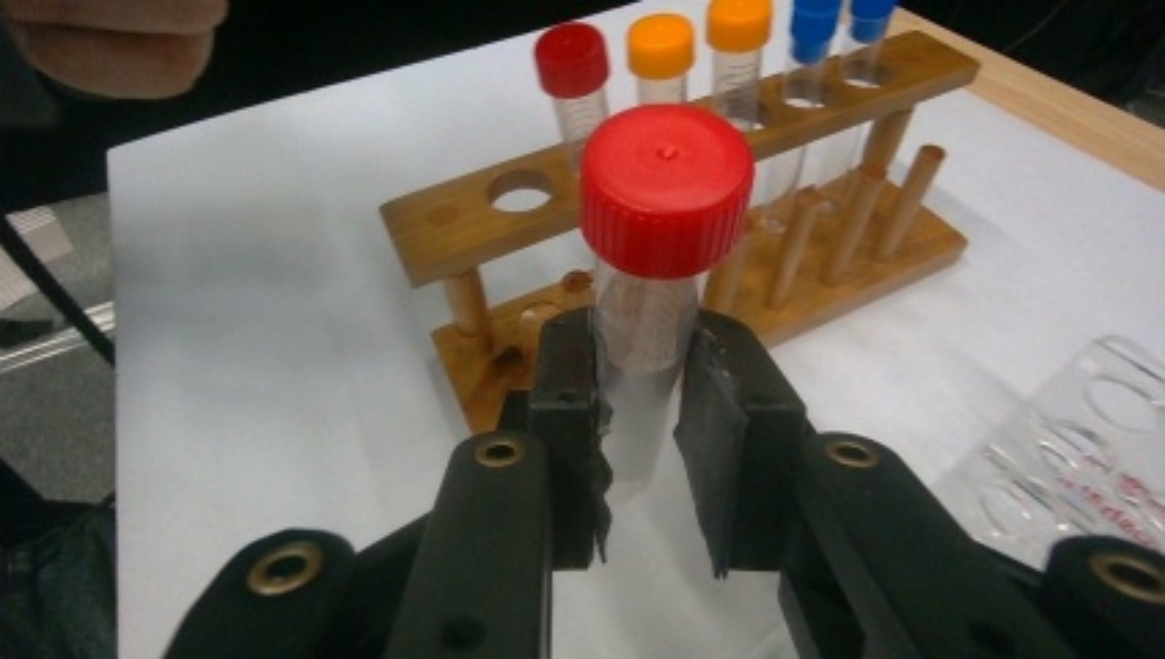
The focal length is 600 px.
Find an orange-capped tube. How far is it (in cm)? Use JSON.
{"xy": [734, 91], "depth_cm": 20.8}
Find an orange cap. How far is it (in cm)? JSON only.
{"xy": [660, 42], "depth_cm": 17.7}
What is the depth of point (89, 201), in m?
1.441
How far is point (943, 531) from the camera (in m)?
0.056
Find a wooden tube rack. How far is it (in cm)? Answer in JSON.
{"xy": [451, 232], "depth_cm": 18.7}
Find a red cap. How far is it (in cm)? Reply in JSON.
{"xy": [666, 179], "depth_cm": 5.6}
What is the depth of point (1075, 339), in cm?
25.5
